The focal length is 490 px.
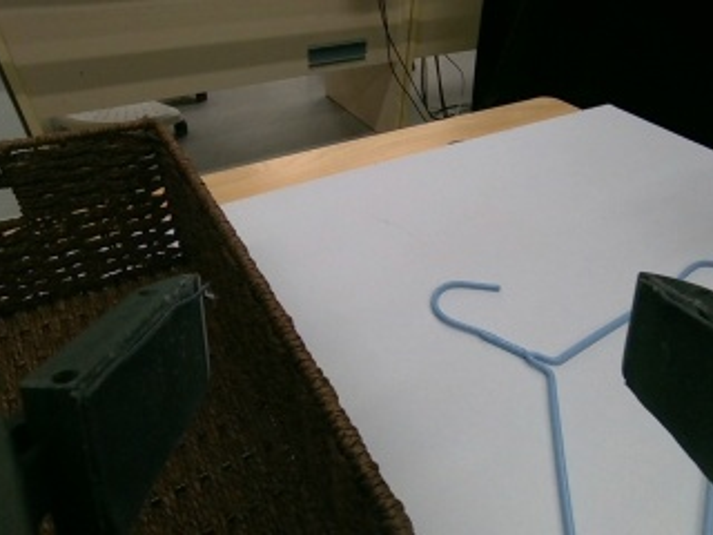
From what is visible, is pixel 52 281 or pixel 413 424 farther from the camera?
pixel 52 281

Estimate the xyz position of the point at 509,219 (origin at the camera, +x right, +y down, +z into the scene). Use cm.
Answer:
(14.4, -4.5, 45.4)

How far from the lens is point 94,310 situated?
34.0cm

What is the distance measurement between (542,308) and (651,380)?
0.292 metres

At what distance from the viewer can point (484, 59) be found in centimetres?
147.3

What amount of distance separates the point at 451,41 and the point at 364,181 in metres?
1.407

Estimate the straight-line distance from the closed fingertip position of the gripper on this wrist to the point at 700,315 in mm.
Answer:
57

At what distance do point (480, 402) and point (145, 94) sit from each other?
4.412ft

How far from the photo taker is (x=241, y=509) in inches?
9.53

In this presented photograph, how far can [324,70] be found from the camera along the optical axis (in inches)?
61.89

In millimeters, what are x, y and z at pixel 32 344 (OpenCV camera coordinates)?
(-209, 50, 314)

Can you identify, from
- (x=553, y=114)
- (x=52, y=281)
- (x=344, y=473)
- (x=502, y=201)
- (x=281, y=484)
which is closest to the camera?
(x=344, y=473)

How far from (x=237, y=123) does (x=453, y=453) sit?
6.114 feet

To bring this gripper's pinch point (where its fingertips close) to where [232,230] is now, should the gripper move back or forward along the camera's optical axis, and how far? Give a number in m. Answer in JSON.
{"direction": "forward", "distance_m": 0.108}

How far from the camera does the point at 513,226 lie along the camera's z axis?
0.446m

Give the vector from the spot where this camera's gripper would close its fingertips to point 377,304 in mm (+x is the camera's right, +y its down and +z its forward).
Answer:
(4, 20, 250)

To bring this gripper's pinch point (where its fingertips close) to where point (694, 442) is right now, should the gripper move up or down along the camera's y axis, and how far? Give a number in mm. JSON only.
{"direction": "down", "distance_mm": 21}

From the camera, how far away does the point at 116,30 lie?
1.213 m

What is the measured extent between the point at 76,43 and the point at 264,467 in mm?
1298

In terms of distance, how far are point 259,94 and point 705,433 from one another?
2.281m

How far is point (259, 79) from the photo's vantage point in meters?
1.481

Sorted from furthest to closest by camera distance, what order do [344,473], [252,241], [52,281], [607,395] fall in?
[252,241], [52,281], [607,395], [344,473]

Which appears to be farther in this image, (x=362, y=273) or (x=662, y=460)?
(x=362, y=273)

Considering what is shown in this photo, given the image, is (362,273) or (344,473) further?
(362,273)

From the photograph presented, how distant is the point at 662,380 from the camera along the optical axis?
8.3cm

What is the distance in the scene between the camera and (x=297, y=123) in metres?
1.948

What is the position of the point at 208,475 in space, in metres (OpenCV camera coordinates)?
(-0.078, 0.110, 0.255)
